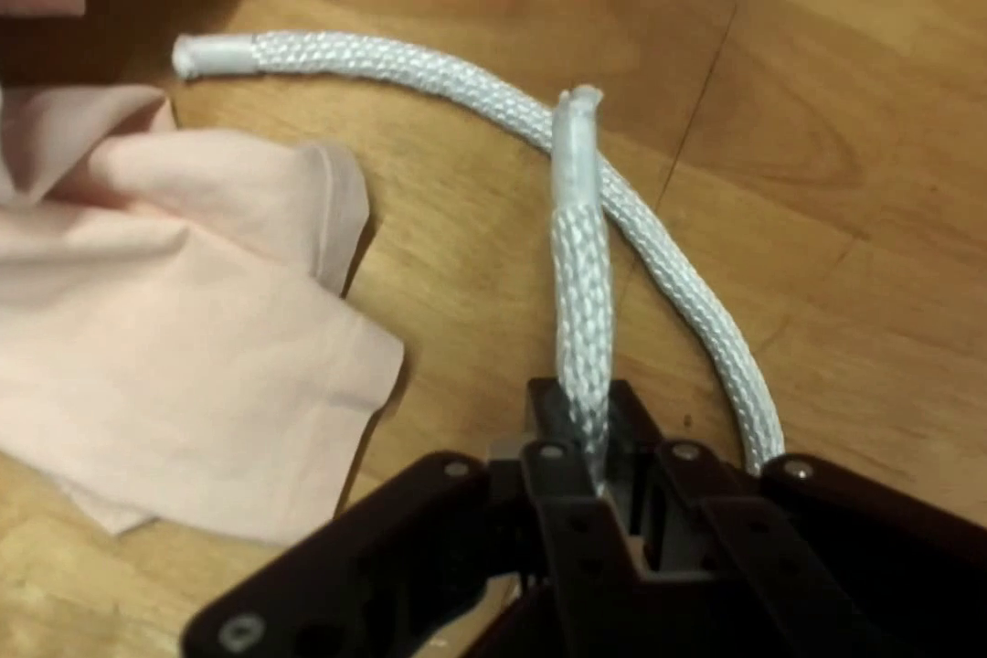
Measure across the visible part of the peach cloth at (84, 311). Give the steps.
Real size ~ 13.2 cm
Opposite edges: (22, 462), (170, 103)
Size in pixels = sqrt((170 - 22)**2 + (462 - 103)**2) = 388 px
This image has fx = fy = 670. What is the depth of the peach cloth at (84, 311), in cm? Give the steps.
Depth = focal length * real size / size in pixels = 670 * 13.2 / 388 = 22.8 cm
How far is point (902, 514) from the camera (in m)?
0.107
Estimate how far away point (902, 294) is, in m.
0.260
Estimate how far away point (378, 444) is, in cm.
24.3
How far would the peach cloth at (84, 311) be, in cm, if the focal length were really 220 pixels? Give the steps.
Depth = focal length * real size / size in pixels = 220 * 13.2 / 388 = 7.5 cm
